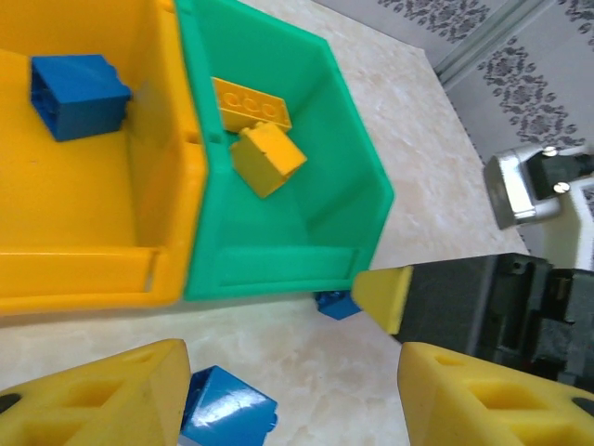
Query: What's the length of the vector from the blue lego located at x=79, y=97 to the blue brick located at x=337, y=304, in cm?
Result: ~19.8 cm
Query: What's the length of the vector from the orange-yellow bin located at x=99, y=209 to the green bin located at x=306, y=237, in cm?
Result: ~14.1 cm
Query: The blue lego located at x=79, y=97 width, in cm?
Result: 5.3 cm, roughly.
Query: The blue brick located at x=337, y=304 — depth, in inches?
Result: It's roughly 9.8 in from the lens.
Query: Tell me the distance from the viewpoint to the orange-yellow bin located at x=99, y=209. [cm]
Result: Maybe 20.3 cm.
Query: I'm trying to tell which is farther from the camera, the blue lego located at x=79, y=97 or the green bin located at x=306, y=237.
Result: The green bin is the more distant one.
